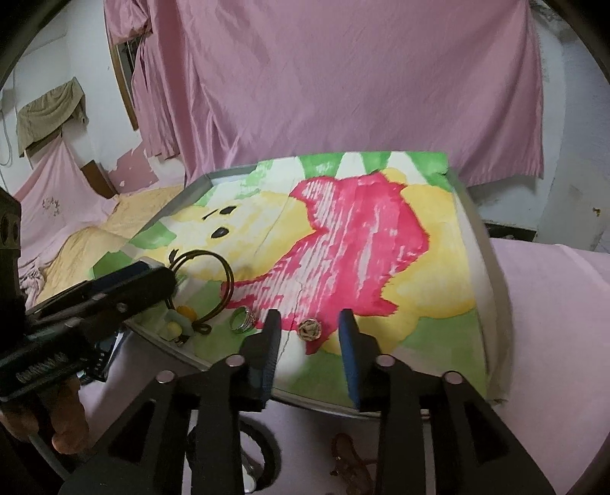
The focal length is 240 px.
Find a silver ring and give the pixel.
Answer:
[242, 319]

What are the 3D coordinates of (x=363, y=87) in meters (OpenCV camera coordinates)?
(0.197, -0.584, 0.636)

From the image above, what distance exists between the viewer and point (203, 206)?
30.4cm

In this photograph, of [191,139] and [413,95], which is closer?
[413,95]

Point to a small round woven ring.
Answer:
(310, 329)

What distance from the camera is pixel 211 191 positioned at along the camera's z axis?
1.067 feet

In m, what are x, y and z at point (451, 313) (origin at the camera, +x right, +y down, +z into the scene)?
(0.094, 0.037, 0.128)

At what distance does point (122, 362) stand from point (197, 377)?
15.4cm

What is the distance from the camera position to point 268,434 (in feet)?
0.33

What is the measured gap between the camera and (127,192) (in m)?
1.71

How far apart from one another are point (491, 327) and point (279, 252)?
174mm

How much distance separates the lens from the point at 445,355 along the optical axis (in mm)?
108

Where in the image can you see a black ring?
[263, 452]

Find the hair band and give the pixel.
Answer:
(205, 289)

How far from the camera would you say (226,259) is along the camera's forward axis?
0.692 ft

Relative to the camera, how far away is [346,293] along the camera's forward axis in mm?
160

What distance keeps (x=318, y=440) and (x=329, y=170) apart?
0.26m

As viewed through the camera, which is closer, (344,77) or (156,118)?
(344,77)

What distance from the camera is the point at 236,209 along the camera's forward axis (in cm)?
27.7

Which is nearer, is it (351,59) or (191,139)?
(351,59)

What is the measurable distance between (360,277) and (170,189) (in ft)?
5.20
